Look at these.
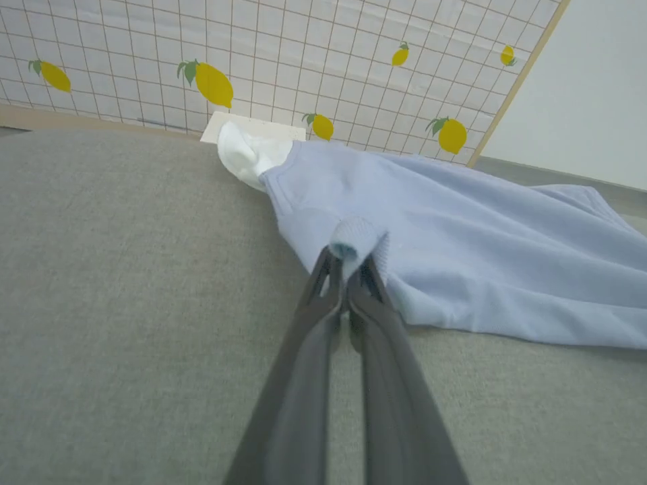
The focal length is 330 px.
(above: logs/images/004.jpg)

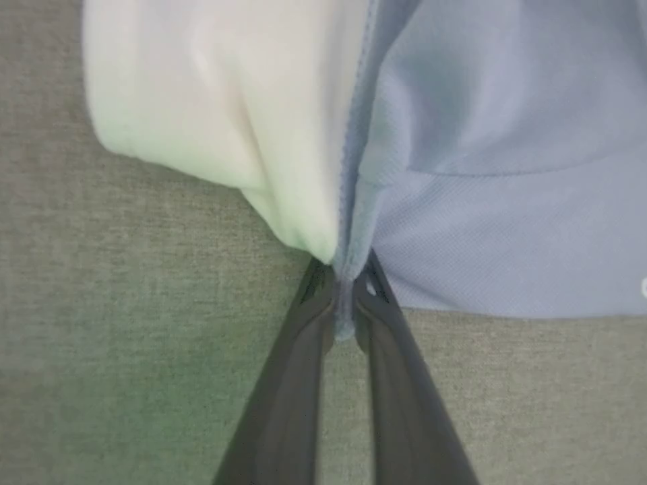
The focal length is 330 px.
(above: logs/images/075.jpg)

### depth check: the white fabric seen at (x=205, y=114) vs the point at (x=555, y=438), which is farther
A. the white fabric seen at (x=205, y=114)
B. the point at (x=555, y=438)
B

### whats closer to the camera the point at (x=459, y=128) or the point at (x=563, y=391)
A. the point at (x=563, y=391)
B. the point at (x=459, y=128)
B

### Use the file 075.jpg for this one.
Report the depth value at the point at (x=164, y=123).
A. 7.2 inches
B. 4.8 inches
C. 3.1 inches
C

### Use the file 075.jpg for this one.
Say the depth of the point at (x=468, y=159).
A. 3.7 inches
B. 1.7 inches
A

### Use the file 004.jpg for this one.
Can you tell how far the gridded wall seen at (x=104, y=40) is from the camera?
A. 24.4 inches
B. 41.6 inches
A

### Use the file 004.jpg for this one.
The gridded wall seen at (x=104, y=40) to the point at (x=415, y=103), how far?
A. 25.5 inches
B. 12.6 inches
A

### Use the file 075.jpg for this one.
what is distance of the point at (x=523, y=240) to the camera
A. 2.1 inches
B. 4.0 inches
B

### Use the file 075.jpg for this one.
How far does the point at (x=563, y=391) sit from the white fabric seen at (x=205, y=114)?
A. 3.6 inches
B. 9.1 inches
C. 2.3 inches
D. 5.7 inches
D

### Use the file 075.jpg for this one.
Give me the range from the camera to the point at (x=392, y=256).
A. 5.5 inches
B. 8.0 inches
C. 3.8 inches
C

